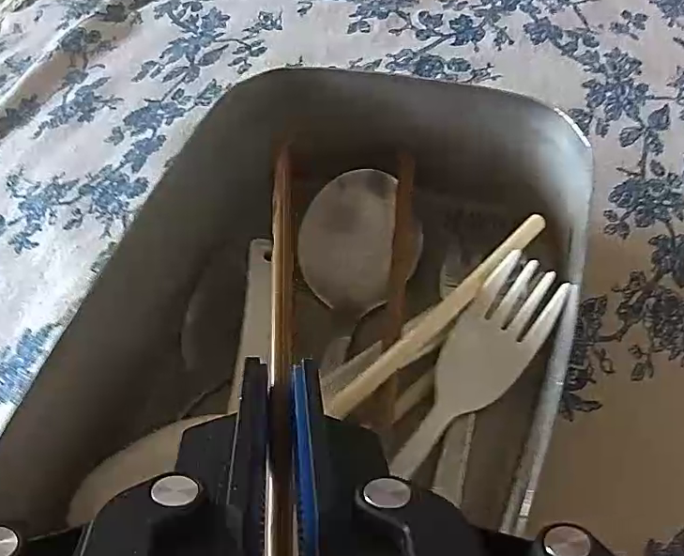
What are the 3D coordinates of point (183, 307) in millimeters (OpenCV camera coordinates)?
(-53, 10, 191)

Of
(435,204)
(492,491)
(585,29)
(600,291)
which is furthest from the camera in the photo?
(585,29)

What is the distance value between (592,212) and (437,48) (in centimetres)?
12.3

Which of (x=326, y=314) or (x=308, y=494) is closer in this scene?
(x=308, y=494)

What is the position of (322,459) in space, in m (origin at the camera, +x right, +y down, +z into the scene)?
(-0.003, 0.030, 0.092)

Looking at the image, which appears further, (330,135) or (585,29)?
(585,29)

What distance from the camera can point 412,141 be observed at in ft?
0.638

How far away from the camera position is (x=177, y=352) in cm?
19.1

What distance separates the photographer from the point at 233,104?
7.36 inches

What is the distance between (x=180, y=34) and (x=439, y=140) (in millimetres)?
211

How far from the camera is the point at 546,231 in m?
0.190

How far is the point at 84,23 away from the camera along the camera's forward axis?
0.332 m

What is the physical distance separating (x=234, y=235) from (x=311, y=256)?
0.031m

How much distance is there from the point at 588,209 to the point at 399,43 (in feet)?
0.575

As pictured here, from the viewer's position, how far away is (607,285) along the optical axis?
18.8 centimetres

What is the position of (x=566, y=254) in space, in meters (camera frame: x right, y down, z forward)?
(0.073, -0.007, 0.179)

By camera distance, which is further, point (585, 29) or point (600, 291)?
point (585, 29)

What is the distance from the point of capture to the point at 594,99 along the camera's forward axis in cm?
23.9

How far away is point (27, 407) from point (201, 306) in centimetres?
7.7

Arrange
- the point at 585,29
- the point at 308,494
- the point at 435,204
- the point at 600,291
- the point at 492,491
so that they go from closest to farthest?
the point at 308,494
the point at 492,491
the point at 600,291
the point at 435,204
the point at 585,29

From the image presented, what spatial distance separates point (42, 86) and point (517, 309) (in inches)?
12.02

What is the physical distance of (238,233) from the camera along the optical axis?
0.206 metres

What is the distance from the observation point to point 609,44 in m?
0.256
